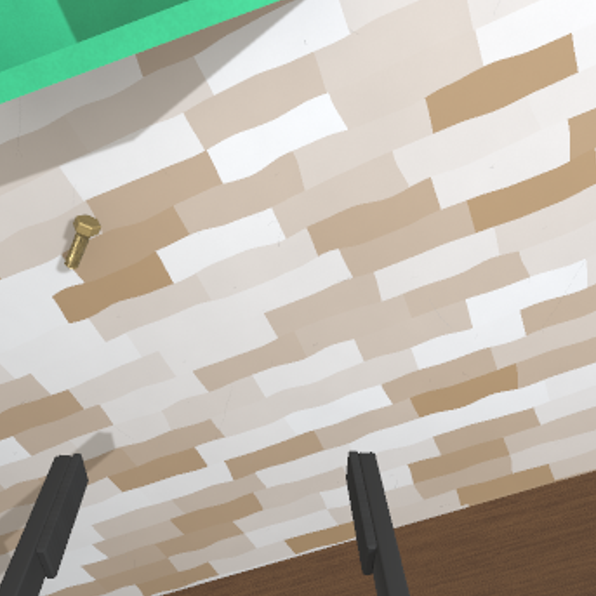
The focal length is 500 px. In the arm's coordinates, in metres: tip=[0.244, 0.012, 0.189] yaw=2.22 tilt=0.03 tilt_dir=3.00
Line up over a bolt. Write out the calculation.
Bolt: at (80, 238)
Spot straight below the gripper: (229, 270)
Error right in the picture ≈ -0.060 m
Error up in the picture ≈ 0.020 m
Picture right, in the arm's axes = (cos(yaw), sin(yaw)) = (cos(2.22), sin(2.22)) = (-0.605, 0.797)
Picture up, in the arm's axes = (-sin(yaw), cos(yaw)) = (-0.797, -0.605)
Move = error right × picture right + error up × picture up = -0.060 × (-0.605, 0.797) + 0.020 × (-0.797, -0.605) = (0.020, -0.060) m
New position = tip + move = (0.244, 0.012) + (0.020, -0.060) = (0.264, -0.048) m
Length of the move = √(0.020² + (-0.060)²) = 0.063 m
Already lined up (within 0.02 m)? 0.063 ≥ 0.02, so no
